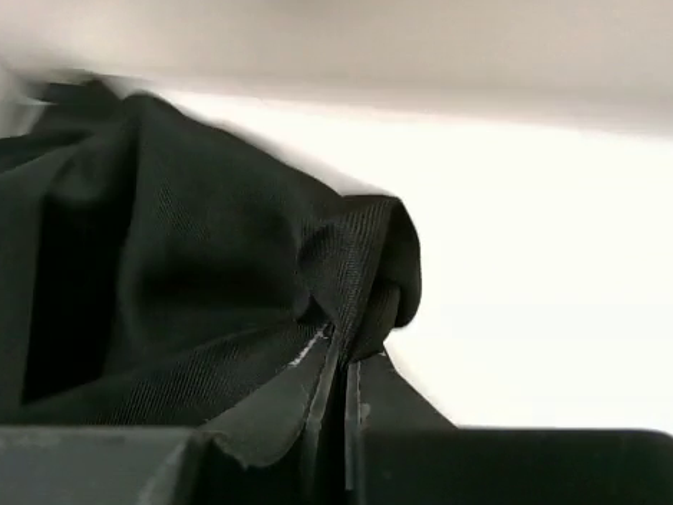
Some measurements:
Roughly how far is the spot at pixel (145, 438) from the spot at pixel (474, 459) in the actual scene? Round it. 2cm.
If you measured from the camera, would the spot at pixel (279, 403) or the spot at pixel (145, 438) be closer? The spot at pixel (145, 438).
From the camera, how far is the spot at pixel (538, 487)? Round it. 3cm.
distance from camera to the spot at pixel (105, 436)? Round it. 4cm.
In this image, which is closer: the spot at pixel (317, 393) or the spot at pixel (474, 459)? The spot at pixel (474, 459).
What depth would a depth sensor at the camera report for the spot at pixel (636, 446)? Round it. 3cm.
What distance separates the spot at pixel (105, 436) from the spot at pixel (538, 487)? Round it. 3cm.
